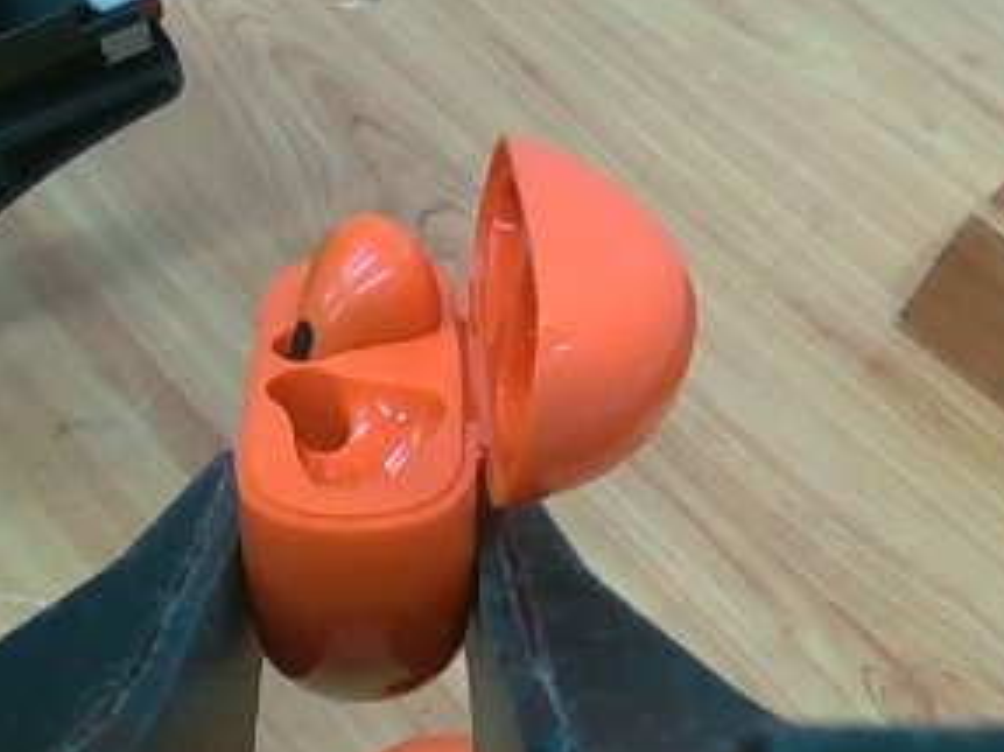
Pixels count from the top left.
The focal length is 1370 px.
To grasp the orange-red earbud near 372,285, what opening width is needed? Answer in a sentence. To fit around the orange-red earbud near 372,285, the fingers should spread 0.5 in.
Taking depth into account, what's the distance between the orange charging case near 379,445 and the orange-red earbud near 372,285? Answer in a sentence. The vector from the orange charging case near 379,445 to the orange-red earbud near 372,285 has a length of 0.8 in.
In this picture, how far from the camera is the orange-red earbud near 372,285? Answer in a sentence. The distance from the camera to the orange-red earbud near 372,285 is 5.1 in.
